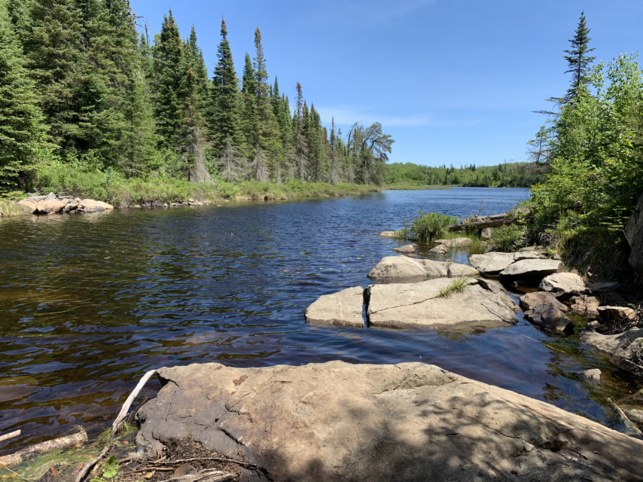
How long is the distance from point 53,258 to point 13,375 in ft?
25.5

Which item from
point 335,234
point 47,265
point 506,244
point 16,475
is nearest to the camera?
point 16,475

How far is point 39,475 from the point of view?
2816 millimetres

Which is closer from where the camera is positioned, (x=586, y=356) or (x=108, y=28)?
(x=586, y=356)

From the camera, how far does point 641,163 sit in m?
7.45

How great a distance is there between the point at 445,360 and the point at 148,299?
21.3 ft

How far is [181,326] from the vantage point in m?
6.46

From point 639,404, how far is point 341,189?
67.6 meters

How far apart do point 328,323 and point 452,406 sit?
3958mm

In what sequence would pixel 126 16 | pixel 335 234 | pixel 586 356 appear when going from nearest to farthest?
pixel 586 356 < pixel 335 234 < pixel 126 16

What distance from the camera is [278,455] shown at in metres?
2.76

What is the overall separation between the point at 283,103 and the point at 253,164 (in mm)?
28931

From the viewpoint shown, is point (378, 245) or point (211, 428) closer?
point (211, 428)

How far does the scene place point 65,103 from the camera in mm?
29062

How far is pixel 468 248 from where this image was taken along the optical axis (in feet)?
49.1

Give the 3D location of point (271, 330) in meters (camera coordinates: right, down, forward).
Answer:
(-0.96, 1.72, 6.44)

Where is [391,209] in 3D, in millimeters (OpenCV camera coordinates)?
(7425, -3351, 35938)

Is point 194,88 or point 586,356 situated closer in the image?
point 586,356

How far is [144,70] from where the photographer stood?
47.4m

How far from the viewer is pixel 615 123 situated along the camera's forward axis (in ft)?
31.6

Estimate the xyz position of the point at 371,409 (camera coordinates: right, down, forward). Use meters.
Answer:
(0.47, 1.58, 3.16)

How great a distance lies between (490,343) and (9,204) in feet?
86.1

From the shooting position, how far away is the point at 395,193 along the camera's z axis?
7844 cm
